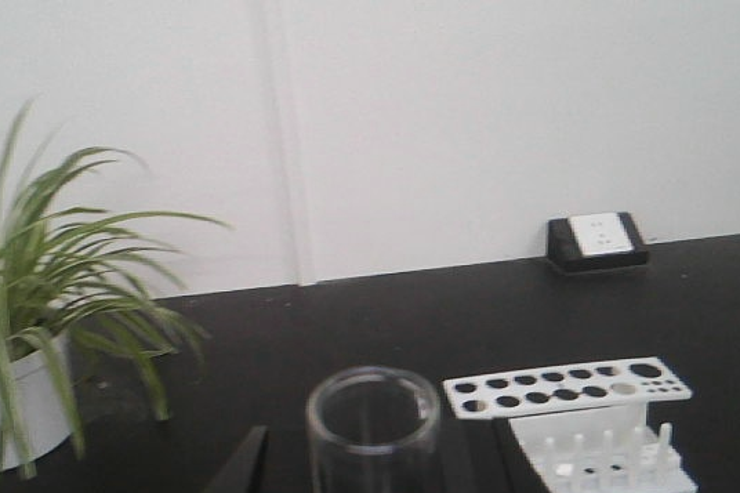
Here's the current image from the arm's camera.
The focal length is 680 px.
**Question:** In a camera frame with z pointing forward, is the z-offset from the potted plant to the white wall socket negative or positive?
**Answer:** positive

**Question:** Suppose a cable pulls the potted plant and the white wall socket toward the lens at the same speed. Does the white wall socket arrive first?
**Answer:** no

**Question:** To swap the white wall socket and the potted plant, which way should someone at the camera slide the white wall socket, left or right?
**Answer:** left

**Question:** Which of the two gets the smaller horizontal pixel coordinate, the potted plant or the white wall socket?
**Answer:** the potted plant

